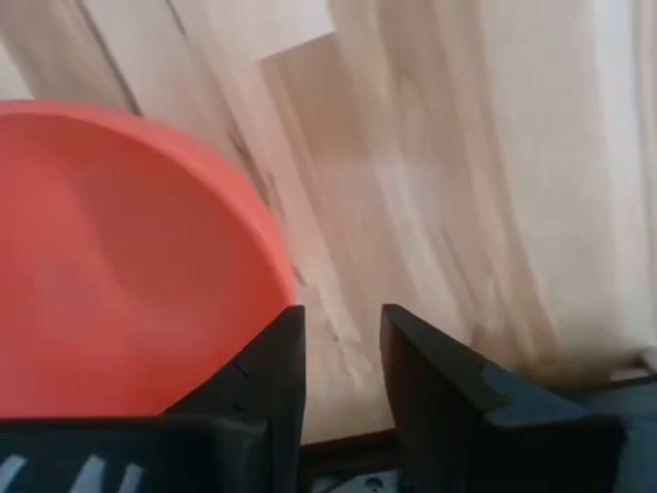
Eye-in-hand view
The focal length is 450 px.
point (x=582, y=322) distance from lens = 21.4 cm
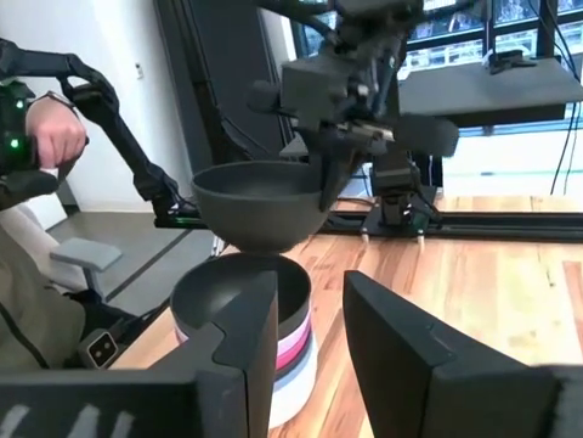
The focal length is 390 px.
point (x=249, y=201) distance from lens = 32.8 cm
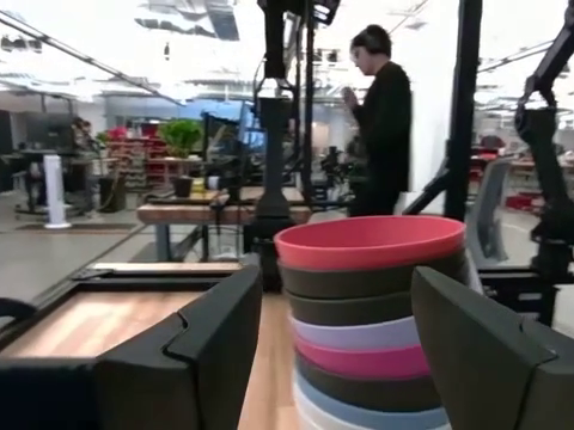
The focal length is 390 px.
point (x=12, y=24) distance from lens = 505.0 cm
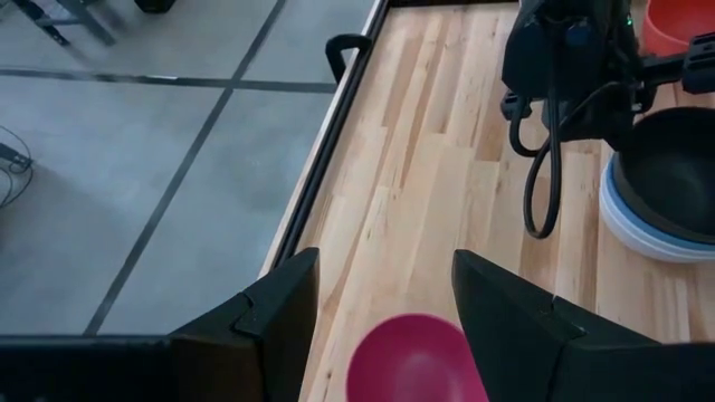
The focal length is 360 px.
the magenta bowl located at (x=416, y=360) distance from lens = 41.5 cm
